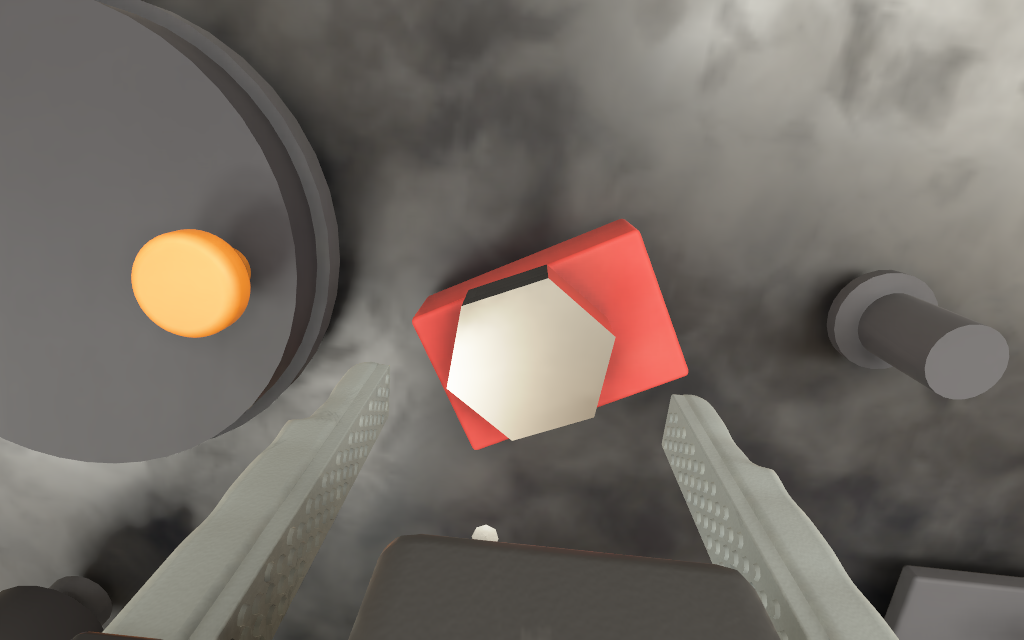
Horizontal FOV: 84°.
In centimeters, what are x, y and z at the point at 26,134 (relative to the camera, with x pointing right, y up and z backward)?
(-16.2, 6.2, -19.1)

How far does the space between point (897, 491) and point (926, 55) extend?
0.188m

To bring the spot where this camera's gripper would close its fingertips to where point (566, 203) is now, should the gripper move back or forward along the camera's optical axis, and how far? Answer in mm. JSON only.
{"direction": "forward", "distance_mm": 66}

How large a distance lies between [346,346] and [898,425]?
0.250 metres

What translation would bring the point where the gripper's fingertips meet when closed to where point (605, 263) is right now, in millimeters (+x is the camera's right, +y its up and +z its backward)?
(29, 45, -38)

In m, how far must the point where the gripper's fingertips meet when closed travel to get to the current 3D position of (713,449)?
0.054

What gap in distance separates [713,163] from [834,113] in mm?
48

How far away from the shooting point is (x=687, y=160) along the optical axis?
0.227m

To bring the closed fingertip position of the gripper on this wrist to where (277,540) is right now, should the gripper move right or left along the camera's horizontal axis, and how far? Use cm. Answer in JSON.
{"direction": "left", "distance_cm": 4.2}

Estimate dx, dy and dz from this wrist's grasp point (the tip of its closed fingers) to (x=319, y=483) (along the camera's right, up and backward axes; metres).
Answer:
(-0.042, -0.007, 0.057)

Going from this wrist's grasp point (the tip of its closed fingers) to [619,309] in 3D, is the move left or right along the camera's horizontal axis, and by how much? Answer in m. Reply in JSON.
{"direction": "right", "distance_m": 0.035}

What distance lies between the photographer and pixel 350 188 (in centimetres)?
23.4

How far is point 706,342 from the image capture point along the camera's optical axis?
249 mm

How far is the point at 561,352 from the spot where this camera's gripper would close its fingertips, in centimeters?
3.1

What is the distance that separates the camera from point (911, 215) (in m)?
0.230

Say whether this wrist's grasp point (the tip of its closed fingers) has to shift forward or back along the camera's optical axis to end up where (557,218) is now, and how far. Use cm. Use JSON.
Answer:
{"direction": "forward", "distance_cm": 6.8}

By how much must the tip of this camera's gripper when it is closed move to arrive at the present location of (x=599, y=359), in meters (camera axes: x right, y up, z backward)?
(0.025, 0.012, -0.025)

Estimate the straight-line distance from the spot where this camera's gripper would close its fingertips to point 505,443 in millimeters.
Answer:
105

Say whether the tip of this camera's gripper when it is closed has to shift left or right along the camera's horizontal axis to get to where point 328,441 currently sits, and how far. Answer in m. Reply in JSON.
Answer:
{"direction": "left", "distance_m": 0.044}

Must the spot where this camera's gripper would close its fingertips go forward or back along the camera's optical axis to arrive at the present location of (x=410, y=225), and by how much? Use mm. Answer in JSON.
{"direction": "forward", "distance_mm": 71}
